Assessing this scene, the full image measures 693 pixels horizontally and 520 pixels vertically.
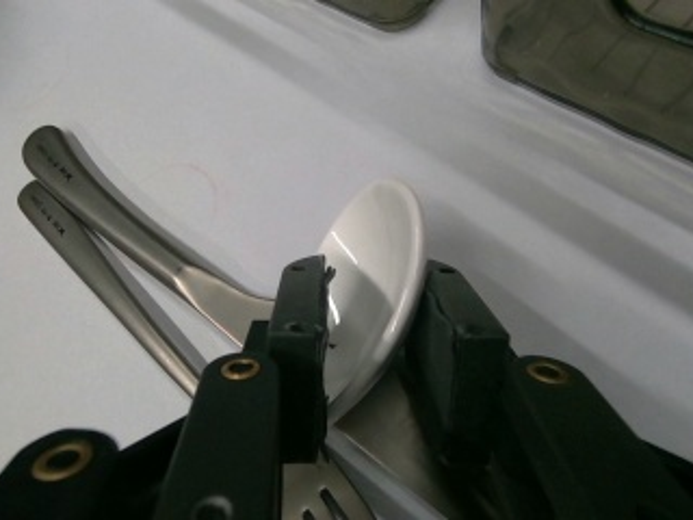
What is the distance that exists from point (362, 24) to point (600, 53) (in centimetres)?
7.9

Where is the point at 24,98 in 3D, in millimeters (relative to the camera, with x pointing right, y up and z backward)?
(-142, 71, -198)

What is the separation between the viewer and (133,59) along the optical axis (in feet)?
0.610

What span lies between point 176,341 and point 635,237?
116 mm

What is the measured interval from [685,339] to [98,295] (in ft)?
0.492

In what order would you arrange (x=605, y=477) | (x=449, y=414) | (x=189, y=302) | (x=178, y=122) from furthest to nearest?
(x=178, y=122) → (x=189, y=302) → (x=449, y=414) → (x=605, y=477)

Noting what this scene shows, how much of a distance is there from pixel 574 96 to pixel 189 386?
0.119 metres

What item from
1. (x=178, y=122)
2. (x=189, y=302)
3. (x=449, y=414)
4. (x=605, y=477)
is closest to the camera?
(x=605, y=477)

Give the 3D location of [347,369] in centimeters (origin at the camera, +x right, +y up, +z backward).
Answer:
(0.0, -2.0, -8.6)

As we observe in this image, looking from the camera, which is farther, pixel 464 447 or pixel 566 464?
pixel 464 447

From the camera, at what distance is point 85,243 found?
0.488 ft

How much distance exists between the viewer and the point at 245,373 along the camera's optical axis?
6.5cm

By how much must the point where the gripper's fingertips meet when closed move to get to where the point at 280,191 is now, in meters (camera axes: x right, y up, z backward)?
(-0.022, 0.027, -0.026)

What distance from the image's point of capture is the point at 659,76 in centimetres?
9.9

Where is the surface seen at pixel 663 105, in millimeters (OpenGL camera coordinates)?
(67, 33, -103)

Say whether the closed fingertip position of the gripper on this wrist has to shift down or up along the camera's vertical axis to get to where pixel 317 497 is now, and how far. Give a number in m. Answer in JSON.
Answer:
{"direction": "down", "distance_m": 0.045}

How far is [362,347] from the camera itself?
87 millimetres

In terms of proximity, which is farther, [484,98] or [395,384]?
[484,98]

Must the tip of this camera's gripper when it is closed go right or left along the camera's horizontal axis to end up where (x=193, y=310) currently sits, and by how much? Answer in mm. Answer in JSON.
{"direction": "left", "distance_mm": 45}

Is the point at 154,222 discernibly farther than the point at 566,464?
Yes

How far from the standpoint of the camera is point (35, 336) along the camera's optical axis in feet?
0.469

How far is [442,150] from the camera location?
0.129 metres

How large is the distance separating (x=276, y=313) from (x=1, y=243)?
14.7 cm

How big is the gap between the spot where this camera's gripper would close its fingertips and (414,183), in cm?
3.5

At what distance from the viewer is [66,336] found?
139mm

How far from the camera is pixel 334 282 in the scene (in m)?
0.101
